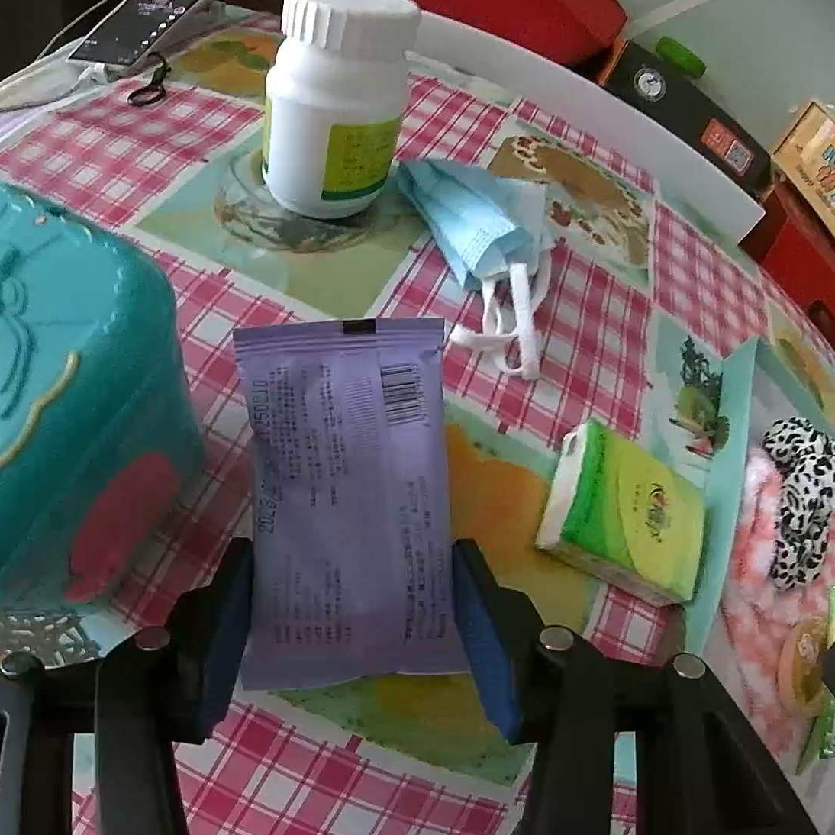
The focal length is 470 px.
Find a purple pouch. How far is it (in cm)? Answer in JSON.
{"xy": [353, 586], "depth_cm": 11.1}
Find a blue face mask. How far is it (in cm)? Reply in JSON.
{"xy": [488, 224], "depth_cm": 15.7}
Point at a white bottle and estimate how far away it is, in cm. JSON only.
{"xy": [336, 83], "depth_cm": 13.2}
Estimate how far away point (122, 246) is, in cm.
7.2
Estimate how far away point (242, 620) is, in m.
0.102
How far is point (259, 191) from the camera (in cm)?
20.0
